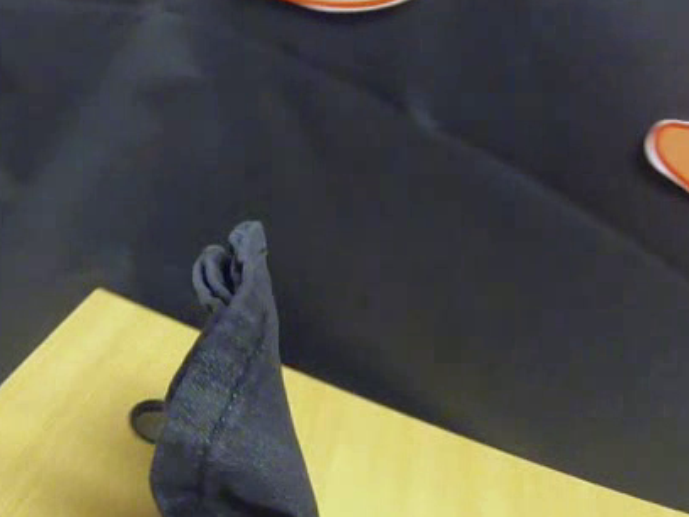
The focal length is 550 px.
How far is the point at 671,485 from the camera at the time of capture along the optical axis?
60.1 cm

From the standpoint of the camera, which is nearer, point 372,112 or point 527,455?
point 372,112

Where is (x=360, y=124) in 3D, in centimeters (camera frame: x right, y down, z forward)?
(1.5, -13.5, 46.4)

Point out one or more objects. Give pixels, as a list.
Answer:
- jeans (237, 424)

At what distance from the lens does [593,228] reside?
454mm

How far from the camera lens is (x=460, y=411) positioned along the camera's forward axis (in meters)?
0.61

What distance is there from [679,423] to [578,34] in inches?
19.95

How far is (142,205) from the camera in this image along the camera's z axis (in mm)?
548

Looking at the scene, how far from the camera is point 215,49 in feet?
1.51

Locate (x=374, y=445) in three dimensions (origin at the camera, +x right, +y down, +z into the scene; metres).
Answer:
(0.036, 0.238, 0.576)

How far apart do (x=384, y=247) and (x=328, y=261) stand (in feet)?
0.20

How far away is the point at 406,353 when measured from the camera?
0.58m

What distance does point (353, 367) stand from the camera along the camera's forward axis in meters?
0.61

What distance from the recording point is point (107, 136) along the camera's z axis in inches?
20.09

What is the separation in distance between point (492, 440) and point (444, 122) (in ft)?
1.44

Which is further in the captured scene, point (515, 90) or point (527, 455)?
point (527, 455)

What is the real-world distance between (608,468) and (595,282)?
342mm
